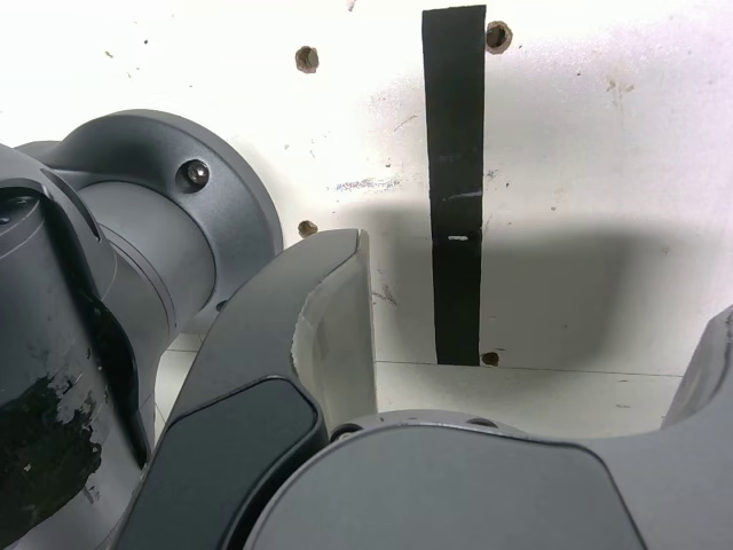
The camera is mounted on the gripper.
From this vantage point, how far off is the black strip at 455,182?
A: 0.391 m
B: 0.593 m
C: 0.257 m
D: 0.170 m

D

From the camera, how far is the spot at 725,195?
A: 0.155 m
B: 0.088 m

A

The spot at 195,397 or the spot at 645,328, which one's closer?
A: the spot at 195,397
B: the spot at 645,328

A

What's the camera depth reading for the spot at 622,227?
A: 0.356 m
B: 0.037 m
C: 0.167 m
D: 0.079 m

C

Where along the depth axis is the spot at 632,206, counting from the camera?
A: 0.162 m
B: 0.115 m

A

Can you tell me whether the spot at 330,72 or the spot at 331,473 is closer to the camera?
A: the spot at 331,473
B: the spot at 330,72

A

